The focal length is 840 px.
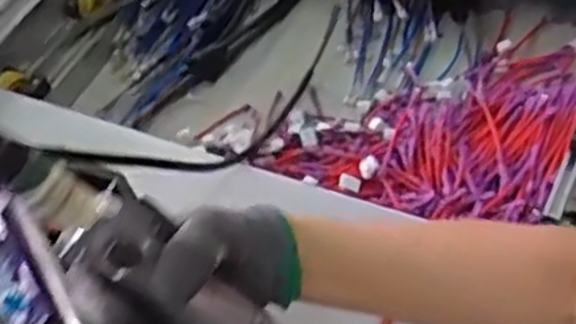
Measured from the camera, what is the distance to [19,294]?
46.3cm

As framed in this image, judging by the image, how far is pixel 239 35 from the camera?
0.925 m

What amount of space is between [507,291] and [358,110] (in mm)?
380

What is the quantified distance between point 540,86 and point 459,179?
5.71 inches

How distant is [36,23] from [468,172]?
490 mm

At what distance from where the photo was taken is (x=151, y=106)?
2.899 feet

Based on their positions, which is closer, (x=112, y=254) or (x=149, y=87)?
(x=112, y=254)

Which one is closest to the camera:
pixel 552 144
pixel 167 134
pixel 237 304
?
pixel 237 304

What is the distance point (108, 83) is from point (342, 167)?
0.289m

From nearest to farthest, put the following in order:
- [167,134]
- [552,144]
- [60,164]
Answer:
[60,164] → [552,144] → [167,134]

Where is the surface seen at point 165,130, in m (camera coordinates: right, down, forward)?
(-0.124, -0.032, 0.868)

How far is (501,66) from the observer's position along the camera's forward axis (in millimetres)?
854

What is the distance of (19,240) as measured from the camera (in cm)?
48.7

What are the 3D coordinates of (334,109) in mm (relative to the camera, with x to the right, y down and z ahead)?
(48, -54, 861)

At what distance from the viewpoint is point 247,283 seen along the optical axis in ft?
1.625

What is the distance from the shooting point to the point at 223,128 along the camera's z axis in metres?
0.844

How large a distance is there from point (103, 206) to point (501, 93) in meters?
0.489

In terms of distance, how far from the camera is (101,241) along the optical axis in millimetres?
444

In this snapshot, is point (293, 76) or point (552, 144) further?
point (293, 76)

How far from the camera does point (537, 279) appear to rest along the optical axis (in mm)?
475

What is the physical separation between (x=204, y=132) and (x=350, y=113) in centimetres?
15.0

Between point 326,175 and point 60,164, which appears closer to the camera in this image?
point 60,164

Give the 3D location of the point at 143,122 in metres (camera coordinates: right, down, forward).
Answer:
(-0.147, -0.040, 0.875)
